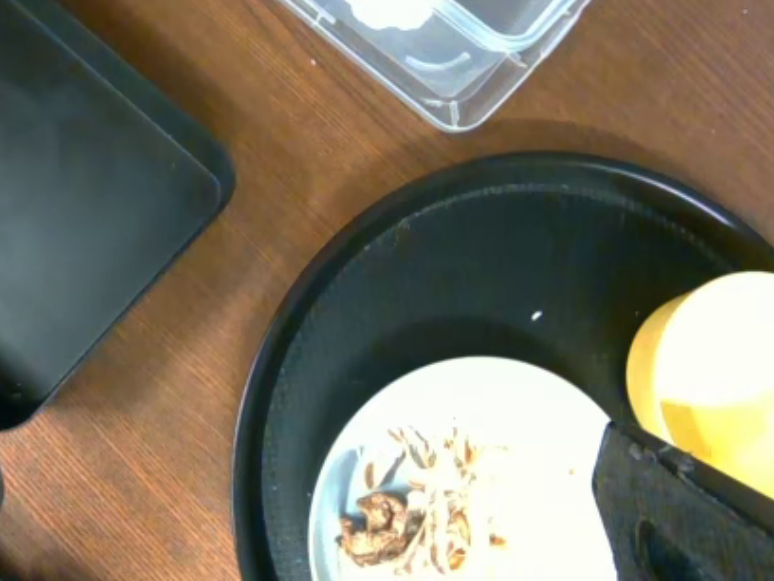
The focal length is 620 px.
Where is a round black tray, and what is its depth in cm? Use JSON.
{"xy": [518, 257], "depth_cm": 36.5}
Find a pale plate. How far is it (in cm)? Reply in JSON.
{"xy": [522, 411], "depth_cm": 34.6}
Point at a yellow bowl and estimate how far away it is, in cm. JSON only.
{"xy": [750, 374], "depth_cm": 35.3}
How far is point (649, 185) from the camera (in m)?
0.363
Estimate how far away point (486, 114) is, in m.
0.370
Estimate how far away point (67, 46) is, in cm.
35.8
